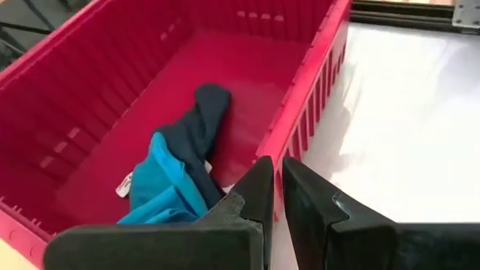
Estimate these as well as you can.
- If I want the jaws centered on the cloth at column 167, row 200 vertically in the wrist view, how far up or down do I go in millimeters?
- Down by 154 millimeters
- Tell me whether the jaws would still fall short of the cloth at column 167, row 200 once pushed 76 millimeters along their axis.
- Yes
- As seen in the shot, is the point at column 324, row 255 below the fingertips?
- Yes
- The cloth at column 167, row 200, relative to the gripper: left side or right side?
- Left
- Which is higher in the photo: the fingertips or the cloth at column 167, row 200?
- The fingertips
